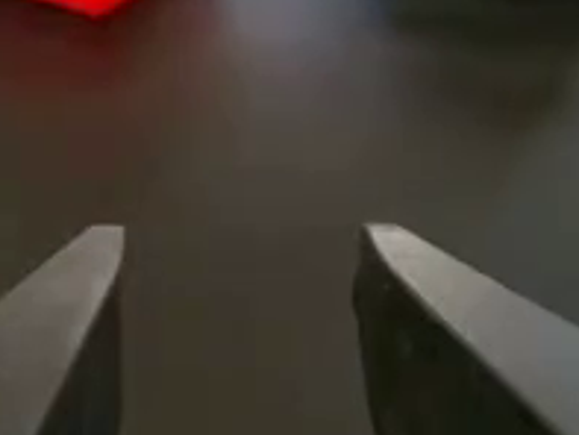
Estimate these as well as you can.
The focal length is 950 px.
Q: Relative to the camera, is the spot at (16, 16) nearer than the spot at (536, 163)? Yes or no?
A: No
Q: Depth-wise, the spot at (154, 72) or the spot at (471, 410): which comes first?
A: spot at (471, 410)
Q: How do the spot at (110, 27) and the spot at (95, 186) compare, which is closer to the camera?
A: spot at (95, 186)
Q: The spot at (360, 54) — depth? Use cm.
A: 42.3
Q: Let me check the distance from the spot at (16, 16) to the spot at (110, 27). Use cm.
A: 6.5
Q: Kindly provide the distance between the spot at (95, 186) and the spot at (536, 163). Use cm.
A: 16.4
